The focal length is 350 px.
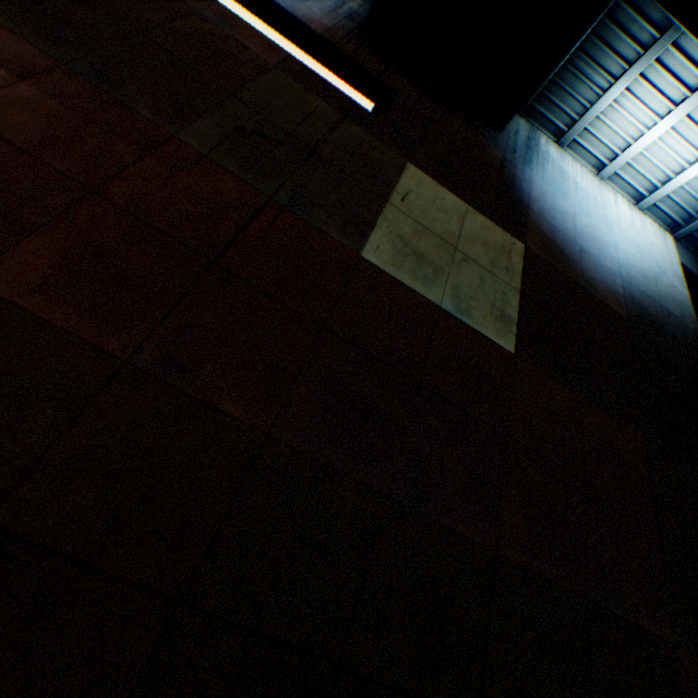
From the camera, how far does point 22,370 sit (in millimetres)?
2990

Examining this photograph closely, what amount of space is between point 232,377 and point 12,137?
11.8 feet

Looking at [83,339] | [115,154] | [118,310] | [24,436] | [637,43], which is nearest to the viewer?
[24,436]

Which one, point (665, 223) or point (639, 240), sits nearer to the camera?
point (639, 240)

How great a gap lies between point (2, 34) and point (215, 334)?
4718mm

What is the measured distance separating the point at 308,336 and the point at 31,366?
2604 millimetres

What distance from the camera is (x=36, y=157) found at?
3838mm

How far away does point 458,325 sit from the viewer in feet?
18.1

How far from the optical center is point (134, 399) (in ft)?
10.6

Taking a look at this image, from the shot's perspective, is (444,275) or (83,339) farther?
(444,275)

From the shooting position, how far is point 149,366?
11.2 ft

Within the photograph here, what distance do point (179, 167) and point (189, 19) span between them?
3611mm

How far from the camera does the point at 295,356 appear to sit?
4109 mm

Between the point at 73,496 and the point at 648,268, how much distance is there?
13.1m

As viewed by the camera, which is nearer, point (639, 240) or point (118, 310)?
point (118, 310)

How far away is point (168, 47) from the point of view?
5.47 meters

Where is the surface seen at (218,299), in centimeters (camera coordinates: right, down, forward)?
(-150, -57, 402)

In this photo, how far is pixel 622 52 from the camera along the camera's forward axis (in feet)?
30.3

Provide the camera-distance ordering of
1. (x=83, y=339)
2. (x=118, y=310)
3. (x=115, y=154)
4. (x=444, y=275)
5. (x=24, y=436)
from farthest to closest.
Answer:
(x=444, y=275) > (x=115, y=154) > (x=118, y=310) > (x=83, y=339) > (x=24, y=436)

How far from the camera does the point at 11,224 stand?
3.45m

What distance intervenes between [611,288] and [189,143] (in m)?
9.21

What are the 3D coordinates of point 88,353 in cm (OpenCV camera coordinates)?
(-242, 5, 325)

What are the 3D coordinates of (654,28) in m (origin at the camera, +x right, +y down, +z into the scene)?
(7.63, -7.98, 8.70)
